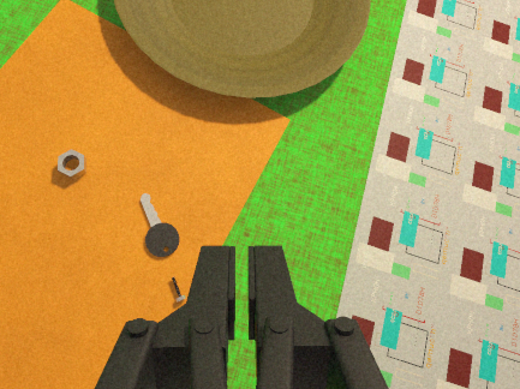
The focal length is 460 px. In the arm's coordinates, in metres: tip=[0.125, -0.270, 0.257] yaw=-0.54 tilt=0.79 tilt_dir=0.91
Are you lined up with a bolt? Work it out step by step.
Bolt: at (178, 291)
Going straight down, the gripper lands at: (204, 294)
Error right in the picture ≈ -0.020 m
Error up in the picture ≈ 0.002 m
Picture right, in the arm's axes = (cos(yaw), sin(yaw)) = (cos(-0.54), sin(-0.54)) = (0.858, -0.514)
Picture up, in the arm's axes = (-sin(yaw), cos(yaw)) = (0.514, 0.858)
Move = error right × picture right + error up × picture up = -0.020 × (0.858, -0.514) + 0.002 × (0.514, 0.858) = (-0.016, 0.012) m
New position = tip + move = (0.125, -0.270) + (-0.016, 0.012) = (0.109, -0.258) m
Distance to move = √((-0.016)² + 0.012²) = 0.02000 m
Lined up (within 0.02 m)? 0.02000 ≥ 0.02, so no
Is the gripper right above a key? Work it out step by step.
Key: at (159, 232)
Going straight down, the gripper lands at: (204, 294)
Error right in the picture ≈ -0.036 m
Error up in the picture ≈ 0.045 m
Picture right, in the arm's axes = (cos(yaw), sin(yaw)) = (cos(-0.54), sin(-0.54)) = (0.858, -0.514)
Picture up, in the arm's axes = (-sin(yaw), cos(yaw)) = (0.514, 0.858)
Move = error right × picture right + error up × picture up = -0.036 × (0.858, -0.514) + 0.045 × (0.514, 0.858) = (-0.008, 0.057) m
New position = tip + move = (0.125, -0.270) + (-0.008, 0.057) = (0.117, -0.213) m
Distance to move = √((-0.008)² + 0.057²) = 0.058 m
Lined up (within 0.02 m)? 0.058 ≥ 0.02, so no
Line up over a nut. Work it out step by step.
Nut: at (66, 159)
Going straight down, the gripper lands at: (204, 294)
Error right in the picture ≈ -0.110 m
Error up in the picture ≈ 0.101 m
Picture right, in the arm's axes = (cos(yaw), sin(yaw)) = (cos(-0.54), sin(-0.54)) = (0.858, -0.514)
Picture up, in the arm's axes = (-sin(yaw), cos(yaw)) = (0.514, 0.858)
Move = error right × picture right + error up × picture up = -0.110 × (0.858, -0.514) + 0.101 × (0.514, 0.858) = (-0.042, 0.143) m
New position = tip + move = (0.125, -0.270) + (-0.042, 0.143) = (0.083, -0.127) m
Distance to move = √((-0.042)² + 0.143²) = 0.149 m
Lined up to begin with (within 0.02 m)? 0.149 ≥ 0.02, so no
